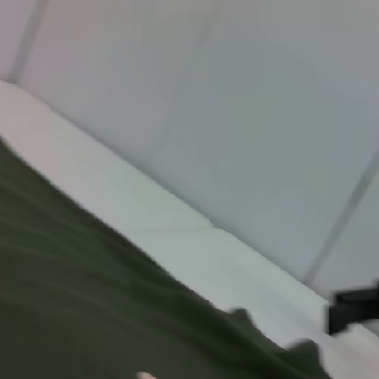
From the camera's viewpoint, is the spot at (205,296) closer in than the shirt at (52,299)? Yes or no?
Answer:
no
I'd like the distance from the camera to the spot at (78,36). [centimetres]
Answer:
107.2 cm.
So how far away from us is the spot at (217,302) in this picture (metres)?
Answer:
0.597 m or so.
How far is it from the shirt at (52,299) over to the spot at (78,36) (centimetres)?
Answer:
I'd say 77.1 cm.
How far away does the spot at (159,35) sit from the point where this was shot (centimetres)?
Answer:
Somewhere near 98.3 cm.
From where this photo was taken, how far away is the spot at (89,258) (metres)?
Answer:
Roughly 0.531 m.
